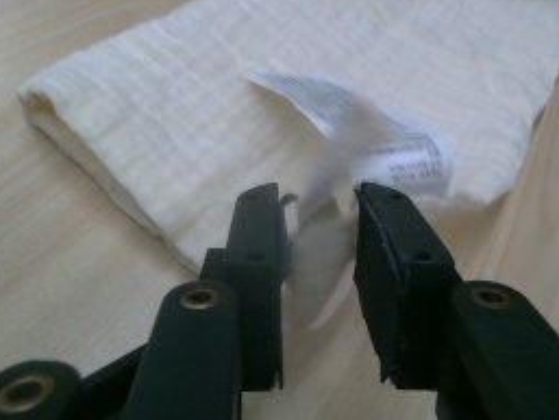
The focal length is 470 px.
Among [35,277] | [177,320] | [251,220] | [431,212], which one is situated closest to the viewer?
[177,320]

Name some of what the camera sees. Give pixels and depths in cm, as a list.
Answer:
- folded cloth (336, 53): 20.4 cm

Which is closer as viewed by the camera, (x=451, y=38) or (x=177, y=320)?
(x=177, y=320)

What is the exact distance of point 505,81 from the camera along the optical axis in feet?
0.72

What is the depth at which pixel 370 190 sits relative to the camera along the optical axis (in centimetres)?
9.6

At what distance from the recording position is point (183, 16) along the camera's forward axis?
19.1cm

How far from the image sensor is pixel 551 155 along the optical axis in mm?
197

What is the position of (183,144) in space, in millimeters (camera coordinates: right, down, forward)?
(-31, -21, 151)

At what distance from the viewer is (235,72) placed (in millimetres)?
178

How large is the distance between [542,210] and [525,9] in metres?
0.15

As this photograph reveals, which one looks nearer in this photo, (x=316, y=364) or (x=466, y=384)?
(x=466, y=384)

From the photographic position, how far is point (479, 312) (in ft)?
0.21

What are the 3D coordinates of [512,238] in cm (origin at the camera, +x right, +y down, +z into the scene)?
(8.2, 1.0, 16.7)

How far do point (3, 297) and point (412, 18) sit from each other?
0.703 ft

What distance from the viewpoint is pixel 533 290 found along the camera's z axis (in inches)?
6.16

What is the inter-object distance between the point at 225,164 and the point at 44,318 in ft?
0.21

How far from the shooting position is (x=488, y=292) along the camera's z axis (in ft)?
0.23

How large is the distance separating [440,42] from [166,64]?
135mm
